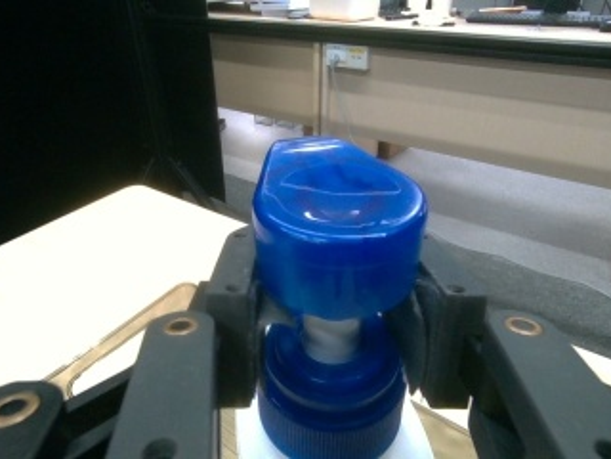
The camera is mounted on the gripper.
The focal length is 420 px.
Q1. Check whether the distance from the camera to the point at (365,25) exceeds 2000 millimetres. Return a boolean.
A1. False

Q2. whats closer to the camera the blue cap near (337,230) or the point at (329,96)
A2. The blue cap near (337,230).

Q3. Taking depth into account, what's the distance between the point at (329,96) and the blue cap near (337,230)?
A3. About 1669 millimetres.

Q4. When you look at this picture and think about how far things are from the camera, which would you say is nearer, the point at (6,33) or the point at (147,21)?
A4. The point at (6,33).

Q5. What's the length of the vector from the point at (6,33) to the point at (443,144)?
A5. About 1365 millimetres.

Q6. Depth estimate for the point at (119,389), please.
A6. About 67 millimetres.

